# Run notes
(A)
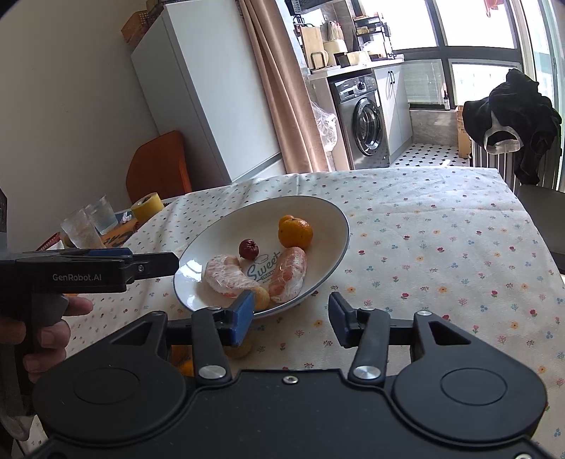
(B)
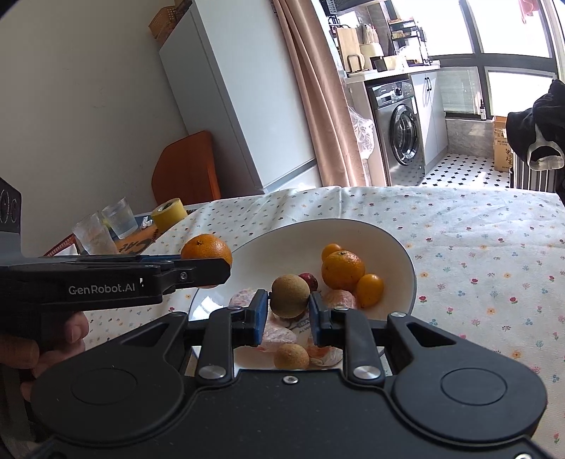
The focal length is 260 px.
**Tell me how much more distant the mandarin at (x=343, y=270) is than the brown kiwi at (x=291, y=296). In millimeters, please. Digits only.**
93

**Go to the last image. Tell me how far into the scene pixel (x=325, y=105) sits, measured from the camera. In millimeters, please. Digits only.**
1075

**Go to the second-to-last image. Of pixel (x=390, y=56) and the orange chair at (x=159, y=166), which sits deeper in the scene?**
pixel (x=390, y=56)

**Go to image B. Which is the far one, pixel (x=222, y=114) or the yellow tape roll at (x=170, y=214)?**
pixel (x=222, y=114)

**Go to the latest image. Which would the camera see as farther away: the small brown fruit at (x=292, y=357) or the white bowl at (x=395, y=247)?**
white bowl

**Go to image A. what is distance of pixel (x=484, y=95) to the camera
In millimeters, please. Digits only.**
1741

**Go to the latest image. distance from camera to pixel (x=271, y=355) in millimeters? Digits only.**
200

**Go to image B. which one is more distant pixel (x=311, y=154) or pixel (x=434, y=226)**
pixel (x=311, y=154)

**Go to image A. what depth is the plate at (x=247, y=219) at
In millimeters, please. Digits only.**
368

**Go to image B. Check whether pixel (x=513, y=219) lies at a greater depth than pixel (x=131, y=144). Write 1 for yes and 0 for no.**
0

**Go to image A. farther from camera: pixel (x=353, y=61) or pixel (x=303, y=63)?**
pixel (x=353, y=61)

